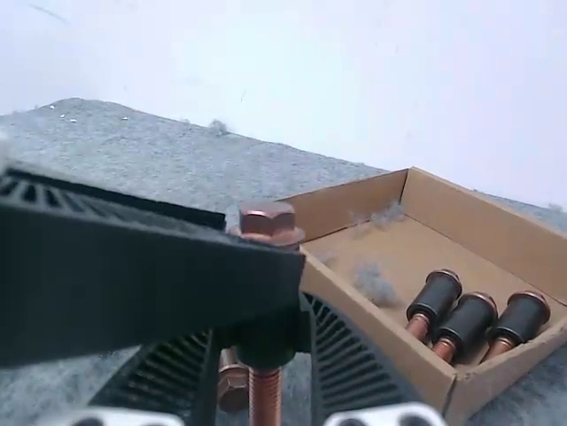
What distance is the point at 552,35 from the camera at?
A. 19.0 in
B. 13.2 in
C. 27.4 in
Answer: B.
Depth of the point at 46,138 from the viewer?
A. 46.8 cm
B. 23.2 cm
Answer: A.
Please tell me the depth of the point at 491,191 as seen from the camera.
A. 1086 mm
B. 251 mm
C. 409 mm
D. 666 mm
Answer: C.
